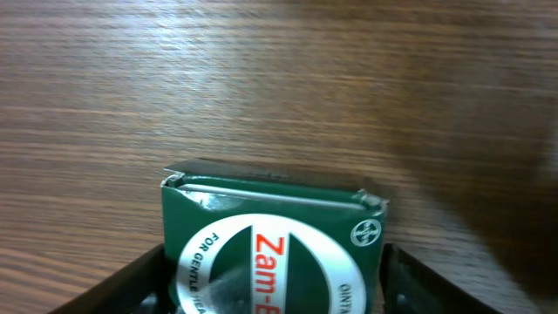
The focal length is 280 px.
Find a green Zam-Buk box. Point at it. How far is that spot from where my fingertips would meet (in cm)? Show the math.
Where the fingertips would meet: at (276, 257), depth ≈ 9.5 cm
Green Zam-Buk box: at (274, 229), depth ≈ 7.3 cm
Ahead = object depth - fingertip depth = 7.3 - 9.5 = -2.2 cm
Right of the fingertips ≈ 0.0 cm
Down from the fingertips ≈ -1.5 cm
Straight-line distance = √(ahead² + right² + down²) = √((-2.2)² + 0.0² + (-1.5)²) = 2.7 cm
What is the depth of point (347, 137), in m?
0.096
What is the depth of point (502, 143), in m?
0.090
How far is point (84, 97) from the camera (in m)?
0.105
